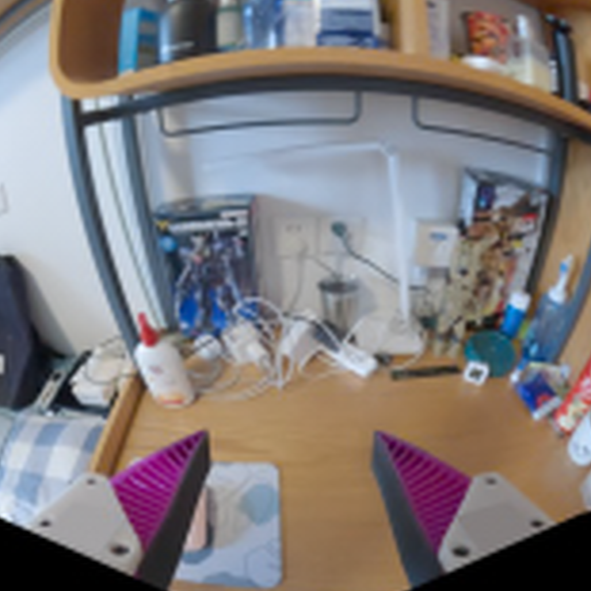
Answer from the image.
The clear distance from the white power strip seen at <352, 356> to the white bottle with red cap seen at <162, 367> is 26.8 centimetres.
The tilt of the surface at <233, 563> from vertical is 89°.
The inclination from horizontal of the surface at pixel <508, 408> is 0°.
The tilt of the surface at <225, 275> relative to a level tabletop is 89°.
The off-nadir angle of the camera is 56°.
